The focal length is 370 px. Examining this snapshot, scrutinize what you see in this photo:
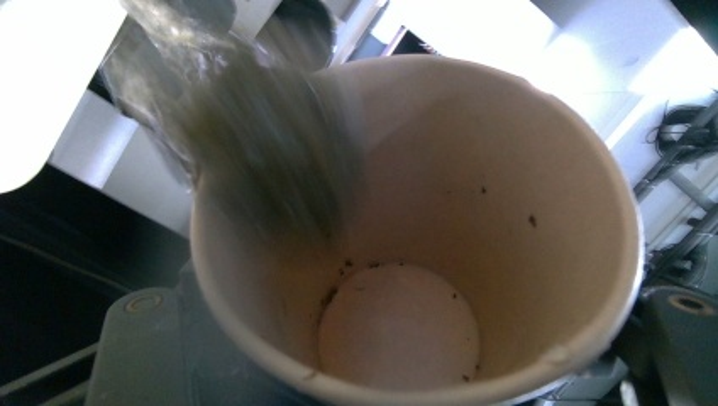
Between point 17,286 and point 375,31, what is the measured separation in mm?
1389

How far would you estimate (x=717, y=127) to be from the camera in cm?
141.5

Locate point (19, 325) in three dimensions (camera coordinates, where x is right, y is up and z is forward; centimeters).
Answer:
(-81.2, -29.5, 87.7)

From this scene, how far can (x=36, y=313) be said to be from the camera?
898 millimetres

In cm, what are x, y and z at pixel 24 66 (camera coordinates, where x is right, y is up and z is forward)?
(-22.9, 9.3, 25.1)

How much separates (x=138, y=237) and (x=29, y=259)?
0.803 ft

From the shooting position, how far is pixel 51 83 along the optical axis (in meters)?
0.28

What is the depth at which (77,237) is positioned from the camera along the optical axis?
1010 millimetres

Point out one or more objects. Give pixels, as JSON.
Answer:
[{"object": "tilted paper cup", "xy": [473, 210]}]

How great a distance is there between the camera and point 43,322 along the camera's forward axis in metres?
0.90

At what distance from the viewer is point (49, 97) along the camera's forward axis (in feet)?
0.94

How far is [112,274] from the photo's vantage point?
1.00 meters

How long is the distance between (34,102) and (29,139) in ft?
0.13

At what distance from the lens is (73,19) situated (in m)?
0.26
